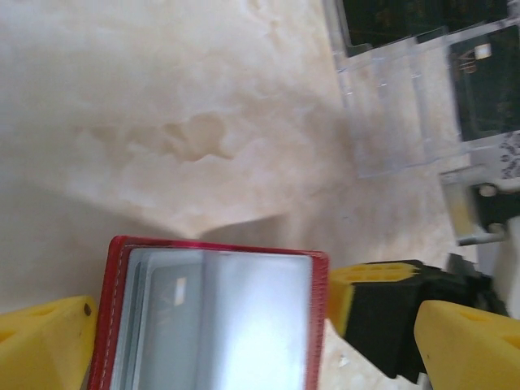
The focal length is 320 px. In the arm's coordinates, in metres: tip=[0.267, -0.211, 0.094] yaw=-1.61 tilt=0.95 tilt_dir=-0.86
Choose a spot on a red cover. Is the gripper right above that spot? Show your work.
Red cover: at (110, 305)
Going straight down, the gripper lands at: (158, 290)
Error right in the picture ≈ -0.017 m
Error up in the picture ≈ -0.005 m
Picture right, in the arm's axes = (cos(yaw), sin(yaw)) = (cos(-1.61), sin(-1.61)) = (-0.039, -0.999)
Picture up, in the arm's axes = (-sin(yaw), cos(yaw)) = (0.999, -0.039)
Move = error right · picture right + error up · picture up = -0.017 · (-0.039, -0.999) + (-0.005) · (0.999, -0.039) = (-0.004, 0.017) m
Goal = tip + move = (0.267, -0.211) + (-0.004, 0.017) = (0.263, -0.194) m
Distance to move = √((-0.004)² + 0.017²) = 0.017 m
Lined up (within 0.02 m)? 0.017 < 0.02, so yes
